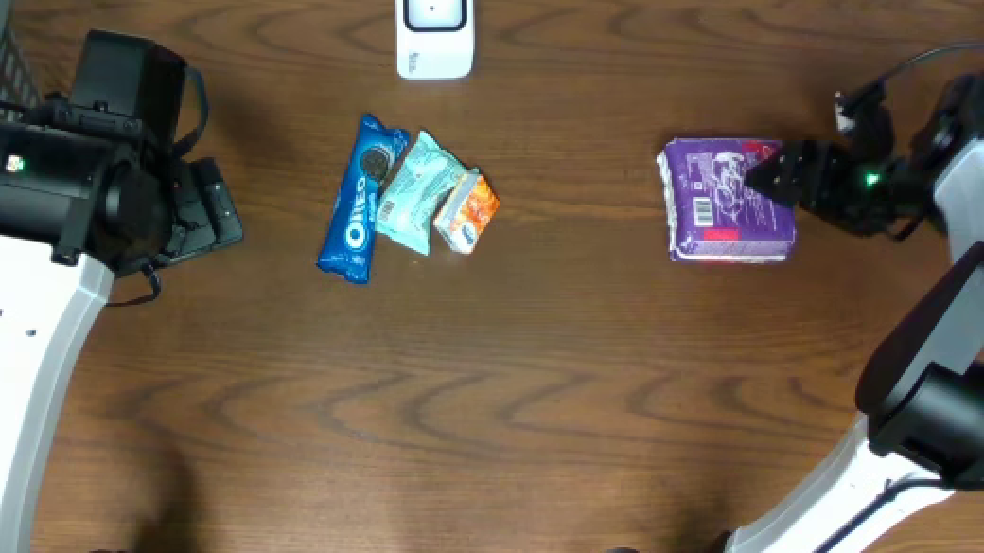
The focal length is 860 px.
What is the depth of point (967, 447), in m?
0.518
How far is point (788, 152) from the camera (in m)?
0.835
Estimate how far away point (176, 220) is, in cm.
56.1
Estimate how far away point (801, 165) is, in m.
0.826
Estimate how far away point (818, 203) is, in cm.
81.0
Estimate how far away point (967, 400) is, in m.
0.511
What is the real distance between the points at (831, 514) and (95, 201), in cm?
52.3
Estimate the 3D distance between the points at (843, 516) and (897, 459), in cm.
6.5
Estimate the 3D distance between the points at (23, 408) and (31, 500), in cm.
5.5
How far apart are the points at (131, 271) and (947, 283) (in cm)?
52.3
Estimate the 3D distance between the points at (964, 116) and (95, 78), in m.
0.645
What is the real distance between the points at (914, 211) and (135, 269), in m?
0.657
